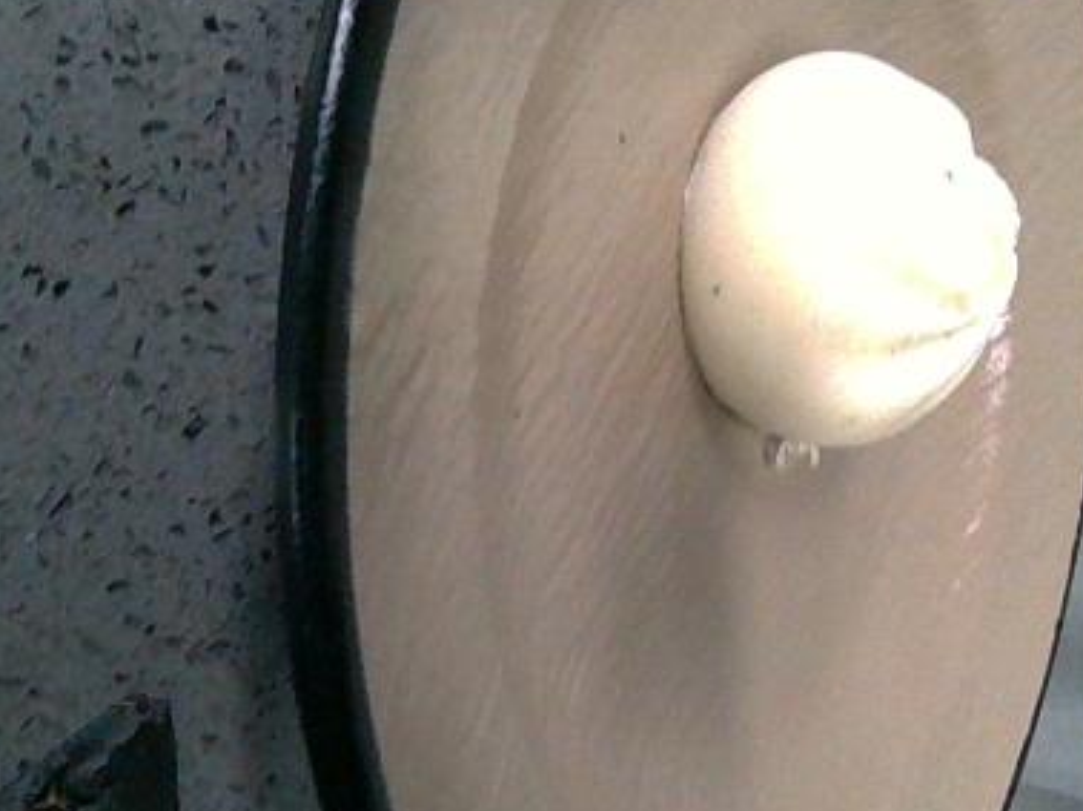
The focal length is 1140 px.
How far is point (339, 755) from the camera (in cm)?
8.8
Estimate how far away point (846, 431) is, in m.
0.162
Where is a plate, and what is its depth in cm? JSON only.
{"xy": [585, 726], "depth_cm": 15.0}
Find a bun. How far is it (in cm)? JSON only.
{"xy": [849, 250], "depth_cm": 14.6}
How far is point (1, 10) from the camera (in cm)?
10.9
